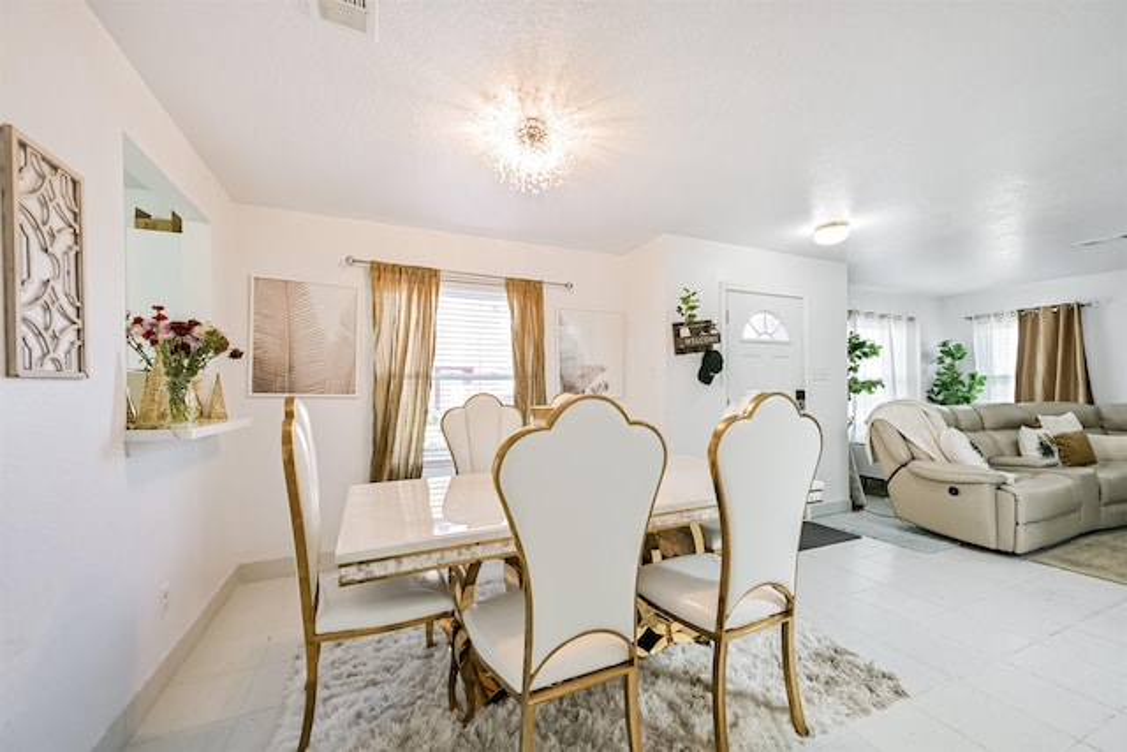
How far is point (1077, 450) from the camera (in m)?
3.883
